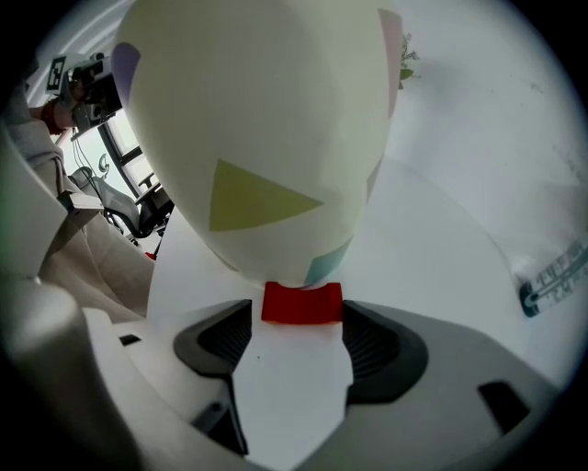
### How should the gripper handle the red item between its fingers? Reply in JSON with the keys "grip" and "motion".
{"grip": "firm and even from both sides", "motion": "slow, keeping clear of the object just behind it"}

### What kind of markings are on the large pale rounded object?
Coloured geometric shapes

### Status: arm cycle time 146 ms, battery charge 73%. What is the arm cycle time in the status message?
The arm cycle time is 146 ms.

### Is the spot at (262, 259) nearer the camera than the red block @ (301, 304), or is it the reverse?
the spot at (262, 259)

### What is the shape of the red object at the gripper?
It looks like a small rectangular block.

